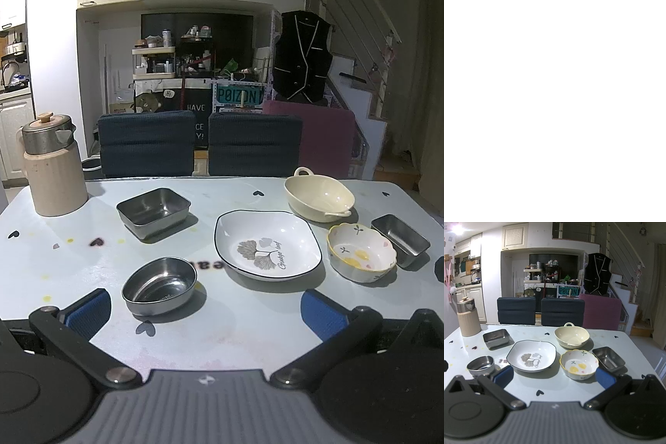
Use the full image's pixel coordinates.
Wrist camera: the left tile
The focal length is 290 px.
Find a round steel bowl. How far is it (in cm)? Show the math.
Position in the image: (160, 285)
Edge pixels: (124, 301), (196, 272)
Size in pixels = √((196 − 124)² + (301 − 272)²) = 78 px
True size ≈ 11.7 cm
Depth = focal length × true size ÷ size in pixels = 290 × 11.7 ÷ 78 = 43.5 cm
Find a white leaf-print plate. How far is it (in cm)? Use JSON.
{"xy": [266, 244], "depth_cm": 56.4}
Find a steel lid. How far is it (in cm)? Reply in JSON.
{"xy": [47, 138], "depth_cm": 54.4}
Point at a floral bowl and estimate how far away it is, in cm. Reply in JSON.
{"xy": [361, 257], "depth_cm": 51.6}
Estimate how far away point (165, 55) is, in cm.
196.1
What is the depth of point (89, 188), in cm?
74.4
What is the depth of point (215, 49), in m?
2.106
